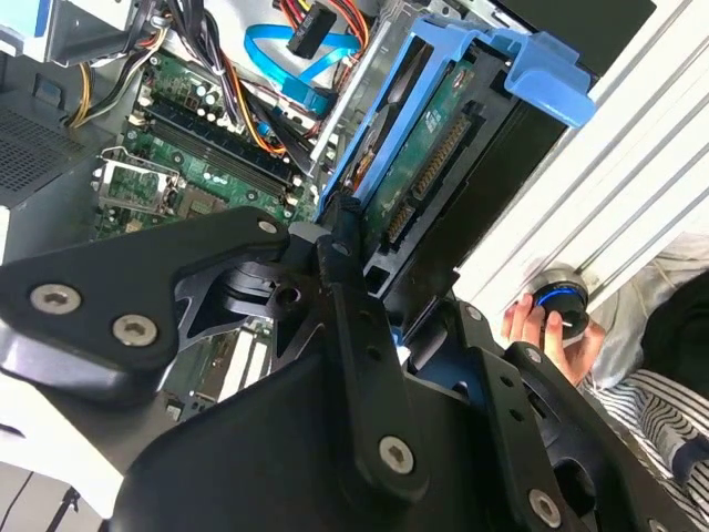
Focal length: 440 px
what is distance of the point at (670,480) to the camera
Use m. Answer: roughly 0.66 meters
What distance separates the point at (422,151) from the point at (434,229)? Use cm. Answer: roughly 2 centimeters
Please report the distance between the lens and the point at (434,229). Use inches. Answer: roughly 5 inches
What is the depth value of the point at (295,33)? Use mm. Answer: roughly 200 millimeters
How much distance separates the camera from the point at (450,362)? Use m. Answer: roughly 0.11 meters
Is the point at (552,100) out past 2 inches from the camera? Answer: yes
